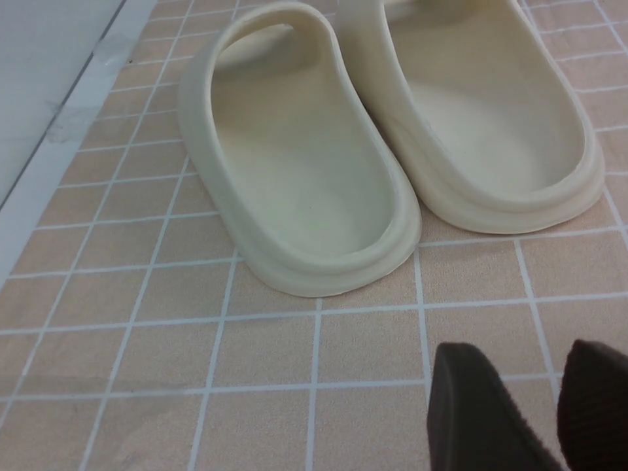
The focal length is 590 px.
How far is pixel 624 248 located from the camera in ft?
0.86

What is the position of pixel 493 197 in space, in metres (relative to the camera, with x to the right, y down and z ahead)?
(0.078, -0.016, 0.263)

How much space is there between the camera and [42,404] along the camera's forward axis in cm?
25.8

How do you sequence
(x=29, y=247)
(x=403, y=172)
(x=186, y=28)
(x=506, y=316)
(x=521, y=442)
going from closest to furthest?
(x=521, y=442) < (x=506, y=316) < (x=403, y=172) < (x=29, y=247) < (x=186, y=28)

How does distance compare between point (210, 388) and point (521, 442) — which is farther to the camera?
point (210, 388)

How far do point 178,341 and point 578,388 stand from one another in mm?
194

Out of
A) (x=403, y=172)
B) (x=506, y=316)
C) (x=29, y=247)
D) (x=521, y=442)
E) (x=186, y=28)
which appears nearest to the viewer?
(x=521, y=442)

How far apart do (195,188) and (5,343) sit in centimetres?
13.1

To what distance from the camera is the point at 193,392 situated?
0.815 ft

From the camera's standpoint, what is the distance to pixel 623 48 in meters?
0.37

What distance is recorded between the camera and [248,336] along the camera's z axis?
0.26 m

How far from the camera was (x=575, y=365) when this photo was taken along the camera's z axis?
4.45 inches

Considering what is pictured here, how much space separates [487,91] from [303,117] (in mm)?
101

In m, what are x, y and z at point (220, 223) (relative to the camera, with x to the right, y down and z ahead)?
(-0.051, -0.007, 0.321)

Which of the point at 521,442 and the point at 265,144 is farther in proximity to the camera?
the point at 265,144

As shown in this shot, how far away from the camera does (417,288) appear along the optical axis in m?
0.27

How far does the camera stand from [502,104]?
0.32 meters

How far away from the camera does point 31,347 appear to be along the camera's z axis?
0.930 ft

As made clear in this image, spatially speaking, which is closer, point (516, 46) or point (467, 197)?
point (467, 197)

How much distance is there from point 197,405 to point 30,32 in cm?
48.8

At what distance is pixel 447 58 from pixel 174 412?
9.47 inches

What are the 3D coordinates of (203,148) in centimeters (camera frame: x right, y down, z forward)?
(-5.3, -4.2, 28.3)

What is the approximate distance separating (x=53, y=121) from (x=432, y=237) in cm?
30.9
